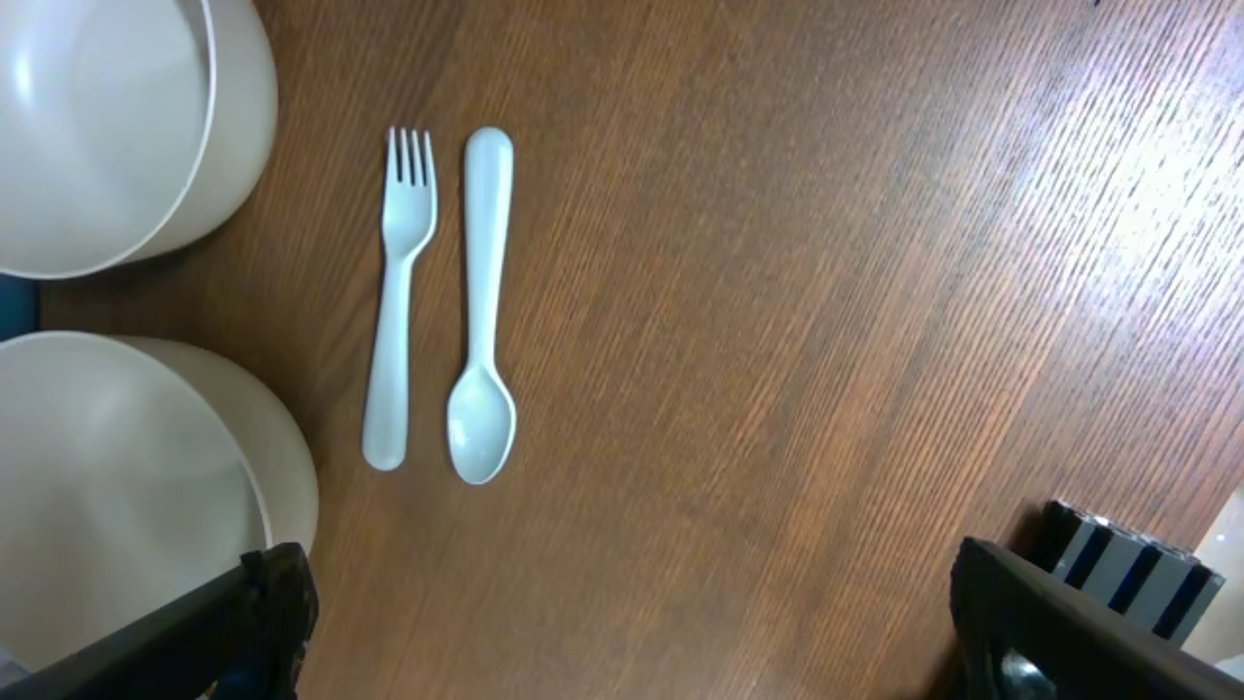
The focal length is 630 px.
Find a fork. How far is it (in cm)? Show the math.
Location: (409, 222)
Edge pixels: (386, 470), (416, 131)
Size in pixels = √((416 − 386)² + (470 − 131)²) = 340 px
True size ≈ 16.2 cm
Depth = focal length × true size ÷ size in pixels = 630 × 16.2 ÷ 340 = 30.0 cm
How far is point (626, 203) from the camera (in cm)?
28.0
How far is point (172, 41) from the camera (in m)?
0.295
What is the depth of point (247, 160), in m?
0.268
